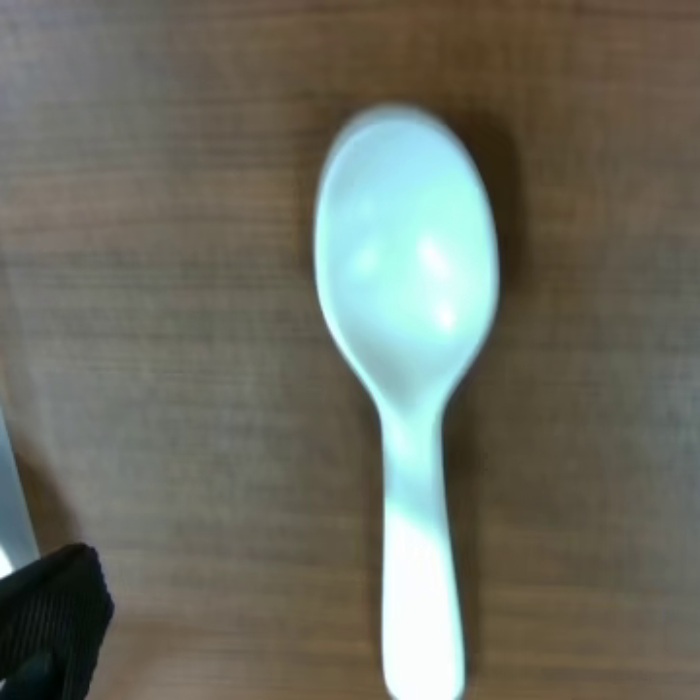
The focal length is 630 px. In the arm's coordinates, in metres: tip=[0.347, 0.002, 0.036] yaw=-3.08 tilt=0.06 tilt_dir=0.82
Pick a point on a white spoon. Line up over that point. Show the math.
White spoon: pixel (405, 245)
Spot straight below the gripper: (419, 436)
Offset right in the image ≈ -0.003 m
Offset up in the image ≈ 0.040 m
Image right, in the arm's axes = (cos(yaw), sin(yaw)) = (cos(-3.08), sin(-3.08)) = (-0.998, -0.062)
Image up, in the arm's axes = (-sin(yaw), cos(yaw)) = (0.062, -0.998)
Move = offset right × image right + offset up × image up = -0.003 × (-0.998, -0.062) + 0.040 × (0.062, -0.998) = (0.005, -0.040) m
New position = tip + move = (0.347, 0.002) + (0.005, -0.040) = (0.352, -0.038) m
Distance to move = √(0.005² + (-0.040)²) = 0.040 m
Lined up already (within 0.02 m)? 0.040 ≥ 0.02, so no
